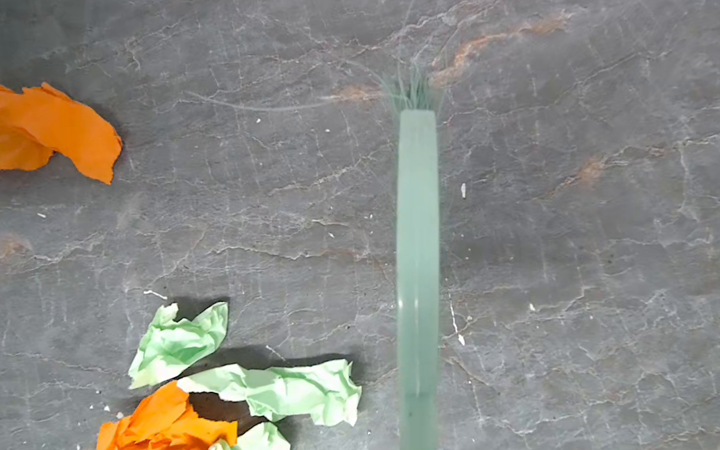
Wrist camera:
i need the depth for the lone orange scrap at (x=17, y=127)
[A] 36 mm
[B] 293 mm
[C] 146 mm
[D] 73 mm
[B] 293 mm
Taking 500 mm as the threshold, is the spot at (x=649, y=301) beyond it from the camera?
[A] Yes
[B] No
[B] No
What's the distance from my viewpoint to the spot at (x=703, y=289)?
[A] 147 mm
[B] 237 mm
[B] 237 mm
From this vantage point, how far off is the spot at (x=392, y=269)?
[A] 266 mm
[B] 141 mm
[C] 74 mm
[A] 266 mm
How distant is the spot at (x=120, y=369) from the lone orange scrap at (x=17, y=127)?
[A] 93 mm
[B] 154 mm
[B] 154 mm
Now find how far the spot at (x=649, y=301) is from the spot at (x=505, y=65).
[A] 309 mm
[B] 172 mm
[B] 172 mm
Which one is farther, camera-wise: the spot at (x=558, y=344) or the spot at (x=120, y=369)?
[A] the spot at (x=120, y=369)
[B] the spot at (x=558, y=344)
[A] the spot at (x=120, y=369)
